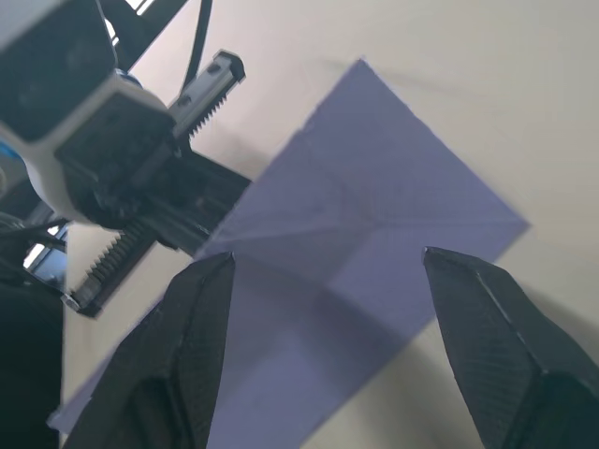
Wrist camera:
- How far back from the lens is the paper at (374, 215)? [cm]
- The paper at (374, 215) sits about 11.5 centimeters away.
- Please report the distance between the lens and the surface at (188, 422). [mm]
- Its depth is about 63 millimeters.
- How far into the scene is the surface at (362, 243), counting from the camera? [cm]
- 11.6 centimeters or so.
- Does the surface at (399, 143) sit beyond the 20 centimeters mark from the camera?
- no
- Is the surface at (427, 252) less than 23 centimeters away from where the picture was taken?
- yes
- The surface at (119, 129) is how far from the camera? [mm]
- Maybe 119 millimeters.
